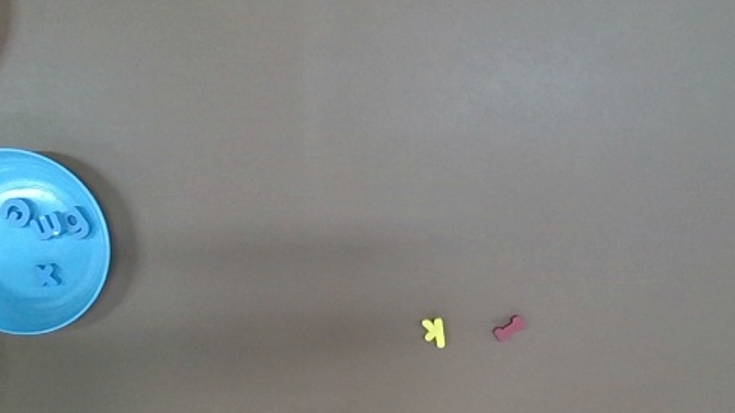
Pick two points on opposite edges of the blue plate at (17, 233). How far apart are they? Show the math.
True span: about 19.6 cm
Opposite edges: (17, 150), (17, 333)
Span in pixels = 333 - 150 = 183 px
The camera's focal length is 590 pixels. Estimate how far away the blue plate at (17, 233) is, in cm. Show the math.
Depth = focal length * true span / span in pixels = 590 * 19.6 / 183 = 63.2 cm
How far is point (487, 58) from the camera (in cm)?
59.6
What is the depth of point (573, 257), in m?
0.630
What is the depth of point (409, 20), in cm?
59.1
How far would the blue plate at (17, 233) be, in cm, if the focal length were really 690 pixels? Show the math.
Depth = focal length * true span / span in pixels = 690 * 19.6 / 183 = 73.9 cm
